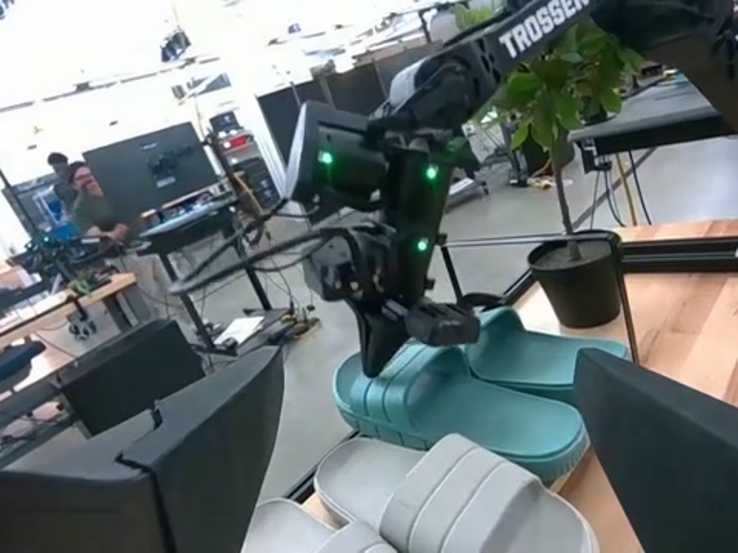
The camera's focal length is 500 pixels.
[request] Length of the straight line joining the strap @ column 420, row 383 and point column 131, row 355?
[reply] 7.8 feet
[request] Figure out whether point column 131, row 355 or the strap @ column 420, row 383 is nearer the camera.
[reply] The strap @ column 420, row 383
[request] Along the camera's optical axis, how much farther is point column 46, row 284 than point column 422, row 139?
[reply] 8.3 feet
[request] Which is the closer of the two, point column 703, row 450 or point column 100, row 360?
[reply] Point column 703, row 450
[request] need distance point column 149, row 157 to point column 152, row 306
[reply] 2.9 feet
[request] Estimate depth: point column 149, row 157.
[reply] 9.9 feet
